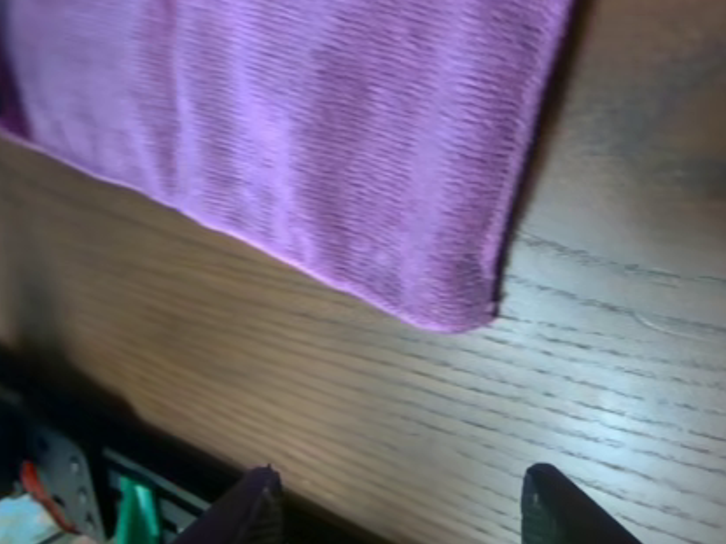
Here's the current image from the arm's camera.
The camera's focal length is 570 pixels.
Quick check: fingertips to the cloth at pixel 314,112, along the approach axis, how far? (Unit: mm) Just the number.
109
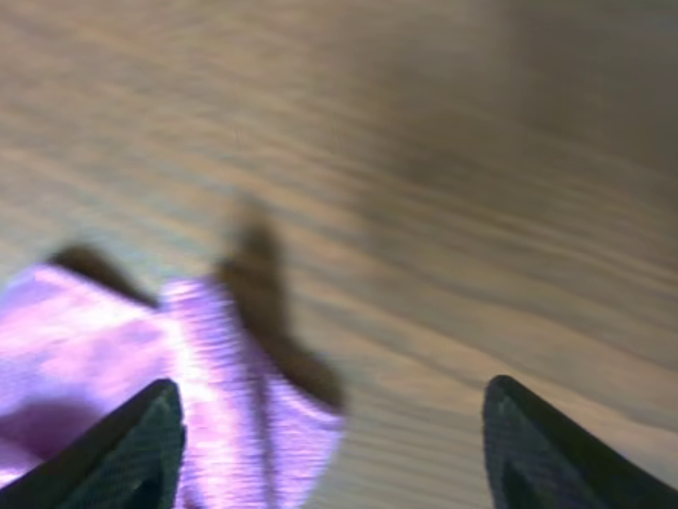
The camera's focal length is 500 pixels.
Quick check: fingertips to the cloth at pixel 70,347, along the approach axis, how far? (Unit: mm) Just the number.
84
